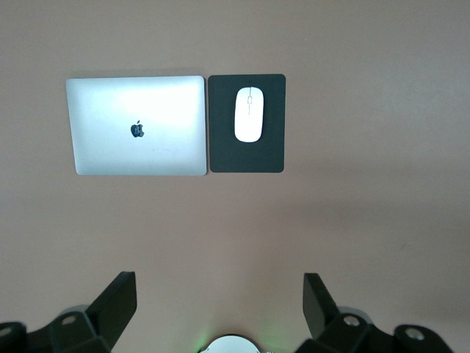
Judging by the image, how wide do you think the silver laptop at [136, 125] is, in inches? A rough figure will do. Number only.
8
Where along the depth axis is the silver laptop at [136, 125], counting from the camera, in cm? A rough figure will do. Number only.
62
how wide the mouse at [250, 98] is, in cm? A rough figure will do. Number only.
6
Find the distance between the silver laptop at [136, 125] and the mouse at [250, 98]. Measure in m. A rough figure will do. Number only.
0.26
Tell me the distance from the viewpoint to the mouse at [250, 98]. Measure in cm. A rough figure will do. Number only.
60
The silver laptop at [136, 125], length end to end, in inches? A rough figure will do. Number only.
12
